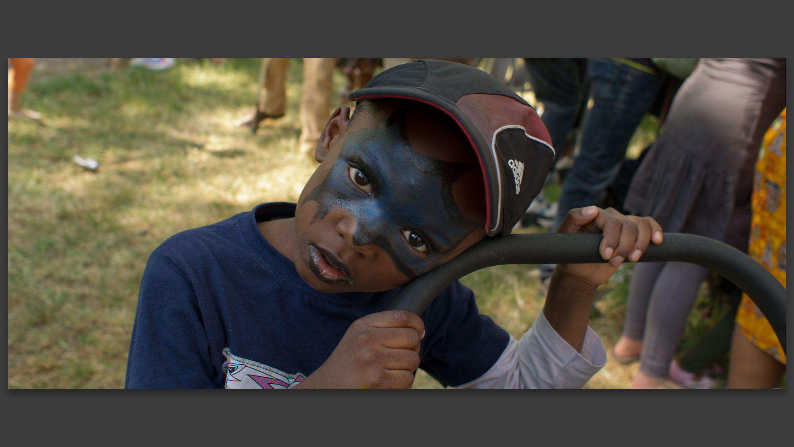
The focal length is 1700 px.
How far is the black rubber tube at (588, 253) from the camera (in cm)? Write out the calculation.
Edges: (396, 295), (785, 330)
Physical size ~ 29.8 cm
Size in pixels = sqrt((785 - 396)**2 + (330 - 295)**2) = 391 px
Distance = focal length * physical size / size in pixels = 1700 * 29.8 / 391 = 129.6 cm
